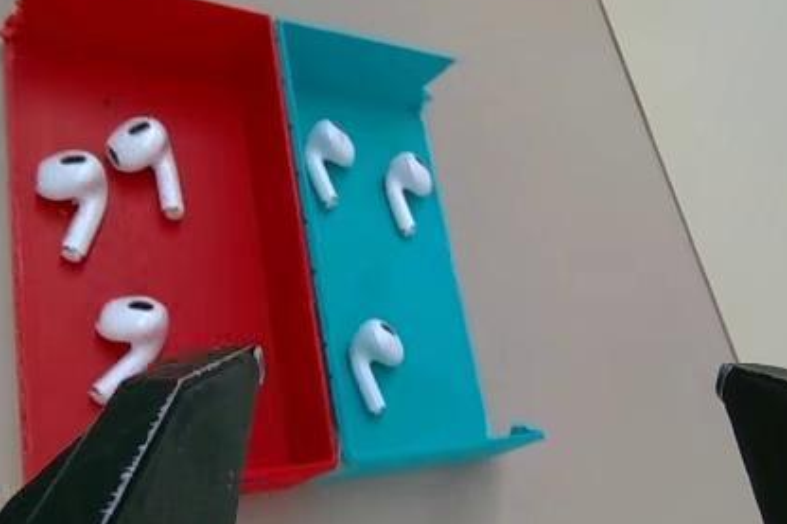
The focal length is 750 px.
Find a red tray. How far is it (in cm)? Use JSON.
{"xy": [233, 286], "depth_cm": 24.0}
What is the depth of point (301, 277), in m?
0.223
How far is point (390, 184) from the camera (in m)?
0.281
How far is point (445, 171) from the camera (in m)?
0.311
